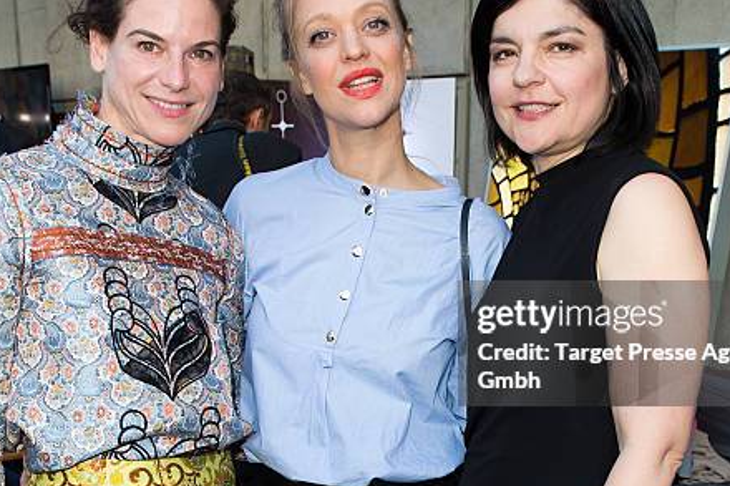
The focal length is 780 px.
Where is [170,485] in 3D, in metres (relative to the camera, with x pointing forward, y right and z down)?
(1.15, -0.29, 0.35)

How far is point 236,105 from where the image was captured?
2.94m

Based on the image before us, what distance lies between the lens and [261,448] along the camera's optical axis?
128cm

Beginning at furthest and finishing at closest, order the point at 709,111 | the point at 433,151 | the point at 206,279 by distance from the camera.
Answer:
the point at 433,151, the point at 709,111, the point at 206,279

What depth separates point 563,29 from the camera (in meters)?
1.09

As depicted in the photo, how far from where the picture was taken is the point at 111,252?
114 cm

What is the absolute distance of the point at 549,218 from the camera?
1147 mm

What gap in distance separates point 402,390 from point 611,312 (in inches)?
14.6

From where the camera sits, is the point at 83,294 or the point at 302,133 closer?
the point at 83,294

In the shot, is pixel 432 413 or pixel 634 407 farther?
pixel 432 413

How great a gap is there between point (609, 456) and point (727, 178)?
98.7 inches

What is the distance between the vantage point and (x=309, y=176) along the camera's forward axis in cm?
143

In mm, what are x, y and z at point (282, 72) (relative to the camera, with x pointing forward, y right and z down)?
(5763, -610, -1269)

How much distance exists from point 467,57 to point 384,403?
3.70m

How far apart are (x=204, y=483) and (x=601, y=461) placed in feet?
1.92

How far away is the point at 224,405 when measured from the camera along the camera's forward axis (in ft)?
4.01

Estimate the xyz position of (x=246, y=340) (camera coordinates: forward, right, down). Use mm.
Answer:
(1363, -207, 171)

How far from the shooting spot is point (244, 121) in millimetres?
2978

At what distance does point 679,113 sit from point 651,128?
2400 mm

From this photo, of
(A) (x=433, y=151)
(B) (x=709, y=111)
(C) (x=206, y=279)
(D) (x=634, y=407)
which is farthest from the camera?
(A) (x=433, y=151)

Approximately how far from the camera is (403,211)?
52.2 inches

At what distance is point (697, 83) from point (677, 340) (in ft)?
8.78
